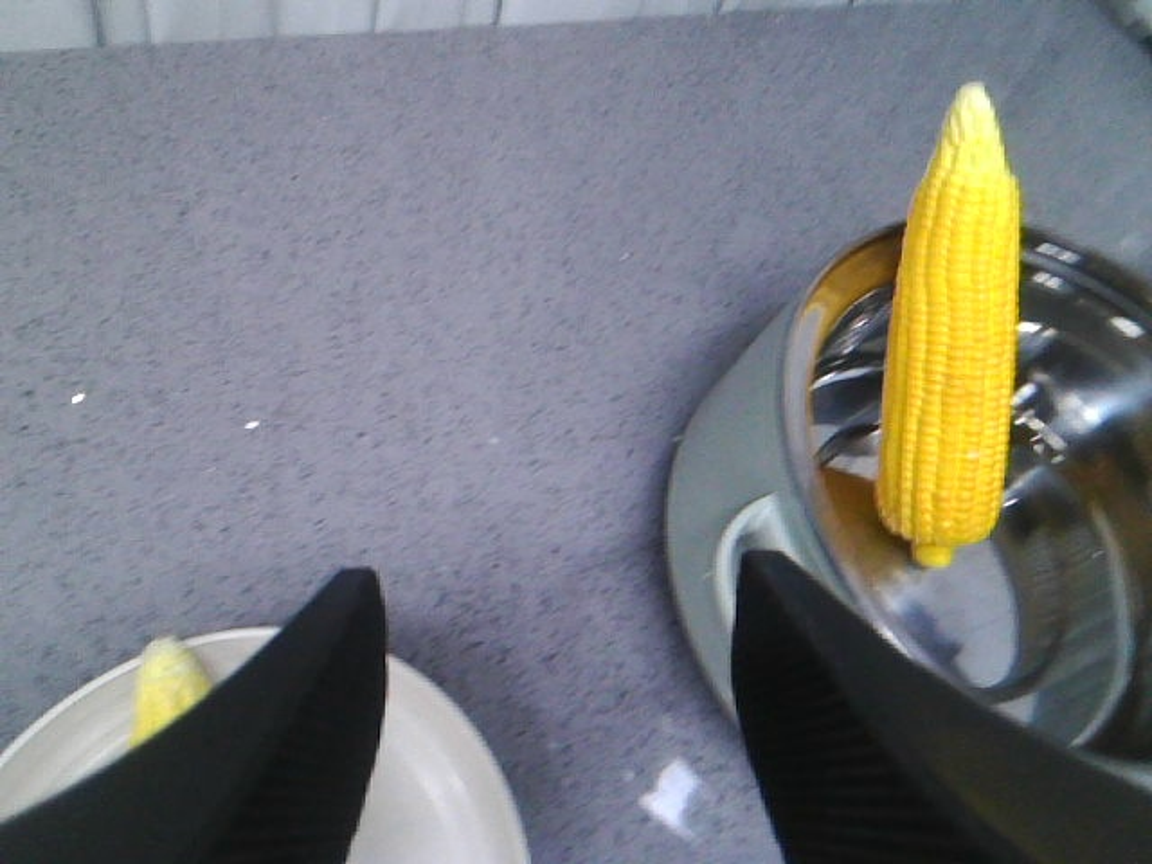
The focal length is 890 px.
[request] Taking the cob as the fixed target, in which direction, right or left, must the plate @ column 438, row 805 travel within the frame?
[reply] right
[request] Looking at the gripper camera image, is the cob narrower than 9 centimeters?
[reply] yes
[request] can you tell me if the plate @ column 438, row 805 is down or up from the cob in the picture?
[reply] down
